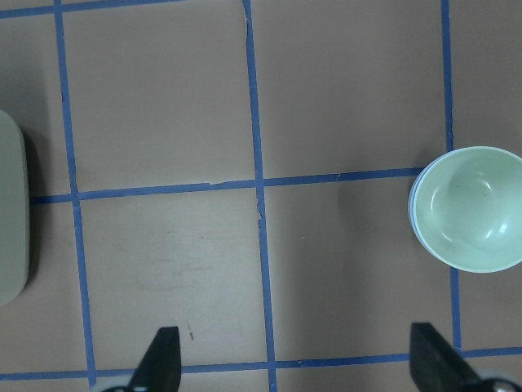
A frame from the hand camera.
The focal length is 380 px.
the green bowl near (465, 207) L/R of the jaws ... right
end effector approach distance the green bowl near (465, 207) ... 313 mm
